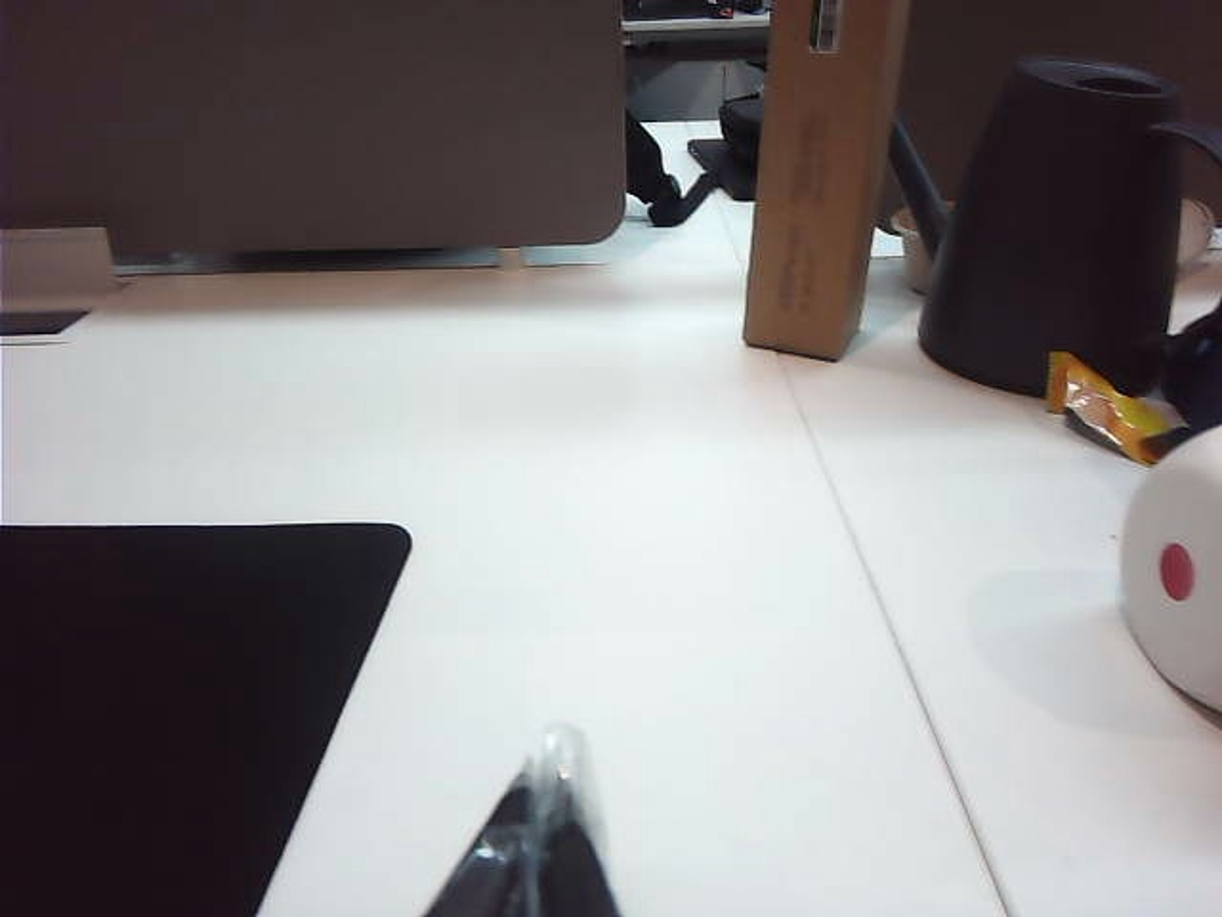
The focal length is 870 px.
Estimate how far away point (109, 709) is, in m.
0.306
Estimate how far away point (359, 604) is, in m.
0.355
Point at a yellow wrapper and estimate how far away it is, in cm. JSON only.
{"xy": [1108, 409], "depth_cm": 46.5}
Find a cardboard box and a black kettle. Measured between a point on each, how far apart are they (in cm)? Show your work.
Cardboard box: at (820, 172), depth ≈ 51.8 cm
Black kettle: at (1049, 218), depth ≈ 48.2 cm
Gap across the image ≈ 12.4 cm
Depth gap = 51.8 - 48.2 = 3.6 cm
Straight-line distance = sqrt(gap across the image^2 + depth gap^2) = sqrt(12.4^2 + 3.6^2) = 12.9 cm
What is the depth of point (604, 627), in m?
0.343
